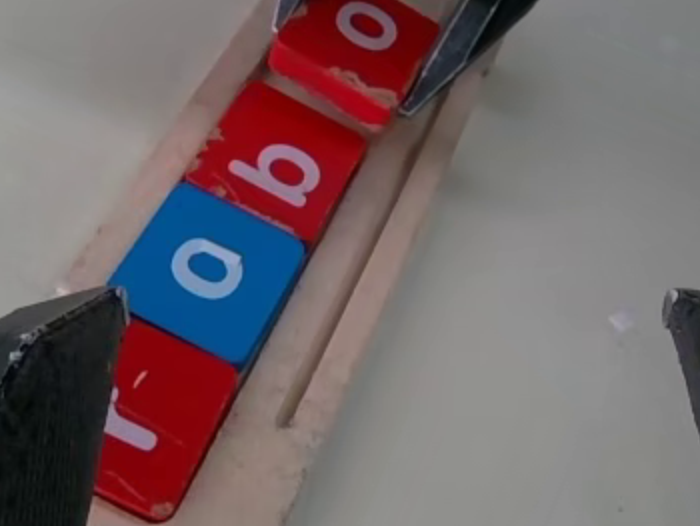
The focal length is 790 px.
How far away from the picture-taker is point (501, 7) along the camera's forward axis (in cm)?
17.6

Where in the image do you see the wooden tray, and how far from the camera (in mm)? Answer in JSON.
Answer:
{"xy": [347, 279], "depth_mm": 170}

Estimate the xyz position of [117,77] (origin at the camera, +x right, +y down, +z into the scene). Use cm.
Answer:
(-5.5, -4.4, 18.4)

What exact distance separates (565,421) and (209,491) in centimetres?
7.5

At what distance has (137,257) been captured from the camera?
15.4cm

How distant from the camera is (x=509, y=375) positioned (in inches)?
6.62

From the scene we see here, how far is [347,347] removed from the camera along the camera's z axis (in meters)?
0.161

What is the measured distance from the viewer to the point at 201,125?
0.177 metres

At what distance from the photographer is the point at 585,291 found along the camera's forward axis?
0.598 ft

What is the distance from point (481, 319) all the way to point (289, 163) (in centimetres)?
5.4

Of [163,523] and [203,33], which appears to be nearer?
[163,523]

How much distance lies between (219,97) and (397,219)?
5.0cm

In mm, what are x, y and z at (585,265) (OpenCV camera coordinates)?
(55, 1, 185)

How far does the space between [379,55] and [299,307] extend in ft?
0.212

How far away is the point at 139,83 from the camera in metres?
0.185

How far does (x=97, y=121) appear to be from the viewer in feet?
0.583
